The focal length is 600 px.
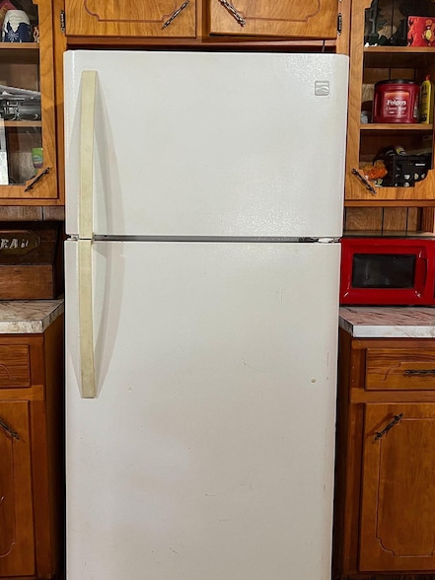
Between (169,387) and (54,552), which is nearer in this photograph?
(169,387)

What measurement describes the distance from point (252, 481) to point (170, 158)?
0.91 metres

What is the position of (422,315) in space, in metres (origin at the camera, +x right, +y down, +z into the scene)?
(0.69, 0.08, 2.06)

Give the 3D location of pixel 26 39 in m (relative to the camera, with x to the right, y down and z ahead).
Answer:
(-0.66, -0.86, 2.03)

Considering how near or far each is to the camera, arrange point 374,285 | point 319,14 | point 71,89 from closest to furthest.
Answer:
1. point 71,89
2. point 319,14
3. point 374,285

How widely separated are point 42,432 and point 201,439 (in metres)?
0.54

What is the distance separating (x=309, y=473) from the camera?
1.72 m

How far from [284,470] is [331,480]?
15 centimetres

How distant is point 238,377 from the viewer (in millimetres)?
1660

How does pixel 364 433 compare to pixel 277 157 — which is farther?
pixel 364 433

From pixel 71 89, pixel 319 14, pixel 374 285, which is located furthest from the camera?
pixel 374 285

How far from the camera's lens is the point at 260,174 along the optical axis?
157 cm

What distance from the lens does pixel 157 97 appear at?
1.52m

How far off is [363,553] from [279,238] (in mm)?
1107

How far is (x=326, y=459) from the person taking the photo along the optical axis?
1719 mm

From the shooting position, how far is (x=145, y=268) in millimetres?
1576

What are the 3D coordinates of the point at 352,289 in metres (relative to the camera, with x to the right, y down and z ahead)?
(0.47, 0.00, 2.11)

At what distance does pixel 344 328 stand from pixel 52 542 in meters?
1.16

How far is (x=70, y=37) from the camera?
1.85 m

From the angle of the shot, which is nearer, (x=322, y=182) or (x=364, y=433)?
(x=322, y=182)

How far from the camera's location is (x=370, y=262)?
2.11 m

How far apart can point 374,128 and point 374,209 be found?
39 cm

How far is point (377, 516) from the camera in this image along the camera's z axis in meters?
1.98
